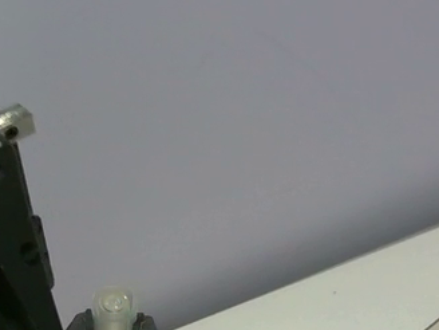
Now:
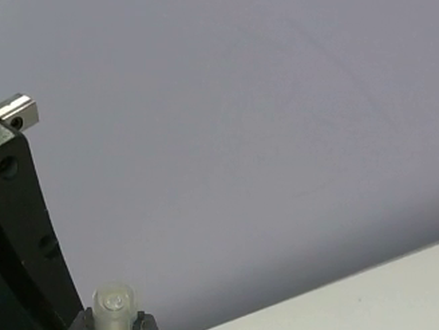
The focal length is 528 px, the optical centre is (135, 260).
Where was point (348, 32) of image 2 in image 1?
[317, 40]
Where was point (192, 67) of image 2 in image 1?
[169, 77]
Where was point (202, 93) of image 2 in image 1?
[181, 100]
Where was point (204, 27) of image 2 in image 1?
[179, 39]
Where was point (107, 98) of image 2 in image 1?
[90, 107]
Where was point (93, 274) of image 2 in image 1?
[83, 272]
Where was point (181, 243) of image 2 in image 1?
[166, 241]
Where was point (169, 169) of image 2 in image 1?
[152, 172]
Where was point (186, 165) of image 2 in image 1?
[168, 168]
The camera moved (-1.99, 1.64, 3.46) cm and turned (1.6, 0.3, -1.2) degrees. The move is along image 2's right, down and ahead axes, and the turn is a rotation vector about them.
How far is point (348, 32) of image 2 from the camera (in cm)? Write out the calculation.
In image 1: (317, 40)
Lens distortion: small
With the camera's turn undone = (317, 40) rotated by (-1.6, -0.3, 1.2) degrees = (316, 61)
Parallax in x = 316 - 348 = -32 px
Pixels from centre = 316 - 135 = 181 px
Depth = (focal length * move right - pixels from centre * move ahead) / parallax = (528 * (-1.99) - 181 * 3.46) / (-32) = (-1050.72 - 626.26) / (-32) = -1676.98 / (-32) = 52.4 cm
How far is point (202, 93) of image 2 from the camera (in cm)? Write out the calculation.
In image 1: (181, 100)
Lens distortion: small
With the camera's turn undone = (181, 100) rotated by (-1.6, -0.3, 1.2) degrees = (181, 117)
Parallax in y = 117 - 93 = 24 px
Pixels from centre = 117 - 260 = -143 px
Depth = (focal length * move down - pixels from centre * move ahead) / parallax = (528 * 1.64 - (-143) * 3.46) / 24 = (865.92 - (-494.78)) / 24 = 1360.7 / 24 = 56.7 cm
